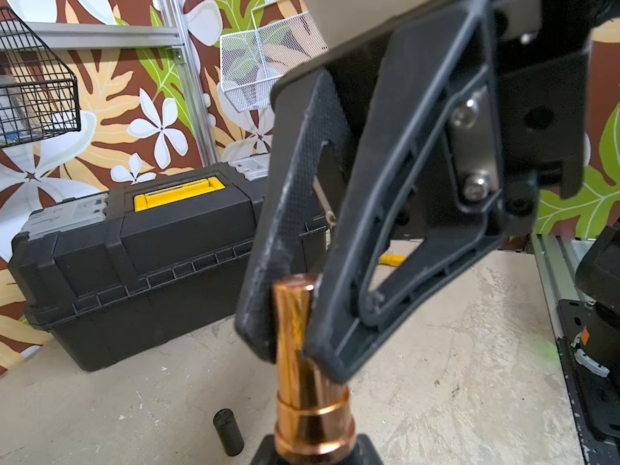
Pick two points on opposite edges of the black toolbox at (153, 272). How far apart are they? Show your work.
True span ≈ 22.2 cm
Opposite edges: (124, 188), (175, 336)
Span in the image = √((175 − 124)² + (336 − 188)²) = 157 px
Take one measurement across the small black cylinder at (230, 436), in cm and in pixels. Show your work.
True span ≈ 4.9 cm
Opposite edges: (220, 409), (237, 454)
Span in the image = √((237 − 220)² + (454 − 409)²) = 48 px
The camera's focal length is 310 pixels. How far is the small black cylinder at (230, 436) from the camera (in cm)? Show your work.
Distance from the camera = focal length × true span ÷ span in the image = 310 × 4.9 ÷ 48 = 31.6 cm
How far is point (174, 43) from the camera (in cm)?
66.4
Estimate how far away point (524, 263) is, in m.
0.539
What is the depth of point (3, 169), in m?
0.462
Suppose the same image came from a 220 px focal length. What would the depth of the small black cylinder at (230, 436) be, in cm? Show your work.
Distance from the camera = focal length × true span ÷ span in the image = 220 × 4.9 ÷ 48 = 22.5 cm
